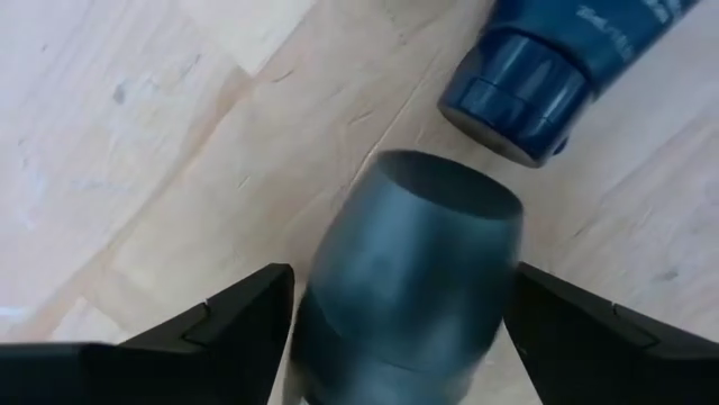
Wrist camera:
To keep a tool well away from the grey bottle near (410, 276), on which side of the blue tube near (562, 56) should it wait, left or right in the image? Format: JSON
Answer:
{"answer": "right"}
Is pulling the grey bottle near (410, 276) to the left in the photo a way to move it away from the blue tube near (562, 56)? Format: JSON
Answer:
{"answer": "yes"}
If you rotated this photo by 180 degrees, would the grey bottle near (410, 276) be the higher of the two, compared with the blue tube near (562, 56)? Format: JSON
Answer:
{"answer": "yes"}
